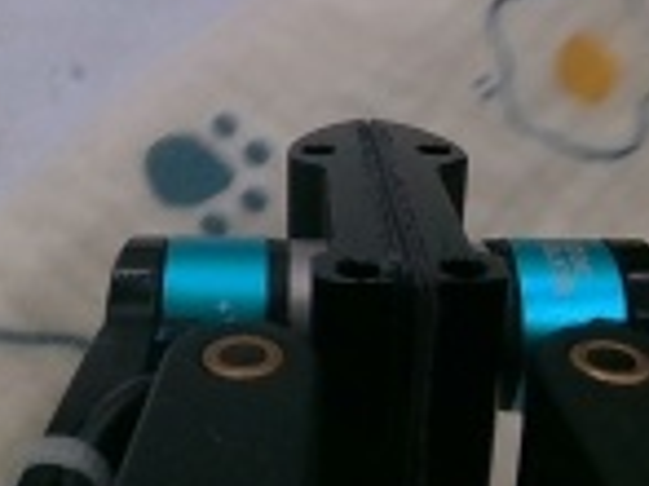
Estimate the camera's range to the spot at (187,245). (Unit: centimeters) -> Relative to the camera, the spot at (187,245) sits at a depth of 8.6 centimeters.
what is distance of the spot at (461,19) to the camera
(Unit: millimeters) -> Measured from the camera, the spot at (461,19) is 156 millimeters away.
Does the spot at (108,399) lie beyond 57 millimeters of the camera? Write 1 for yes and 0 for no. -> 1
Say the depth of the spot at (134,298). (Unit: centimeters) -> Relative to the camera, the spot at (134,298) sits at a depth of 8.3 centimeters.
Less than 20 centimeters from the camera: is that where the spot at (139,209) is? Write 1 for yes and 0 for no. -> 1
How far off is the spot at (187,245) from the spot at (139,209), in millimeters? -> Measured point to point, the spot at (139,209) and the spot at (187,245) are 53 millimeters apart.
